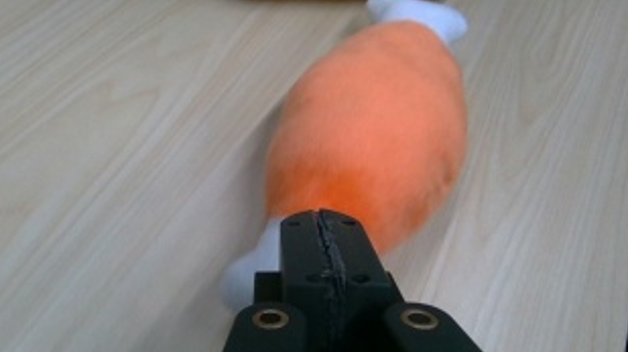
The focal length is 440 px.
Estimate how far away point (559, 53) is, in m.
0.27
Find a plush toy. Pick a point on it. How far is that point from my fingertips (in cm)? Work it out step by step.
Where the fingertips would meet: pixel (316, 249), depth ~ 11.4 cm
Plush toy: pixel (368, 139), depth ~ 15.4 cm
Ahead = object depth - fingertip depth = 15.4 - 11.4 = 4.0 cm
Right of the fingertips ~ 2.2 cm
Down from the fingertips ~ -3.6 cm
Total distance = sqrt(ahead**2 + right**2 + down**2) = sqrt(4.0**2 + 2.2**2 + (-3.6)**2) = 5.8 cm
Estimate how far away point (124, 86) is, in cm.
21.4
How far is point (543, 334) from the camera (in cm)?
18.2
